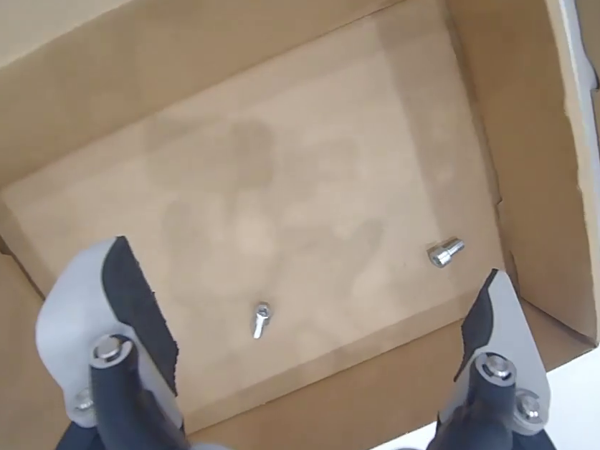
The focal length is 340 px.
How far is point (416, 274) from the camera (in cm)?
22.9
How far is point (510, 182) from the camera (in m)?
0.20
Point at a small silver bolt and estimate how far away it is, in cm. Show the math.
Pixel: (441, 256)
Opposite edges: (430, 261), (464, 244)
Apparent span = √((464 − 430)² + (261 − 244)²) = 38 px
Real span ≈ 2.5 cm
Depth = focal length × real span / apparent span = 340 × 2.5 / 38 = 22.4 cm
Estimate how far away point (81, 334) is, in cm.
8.8
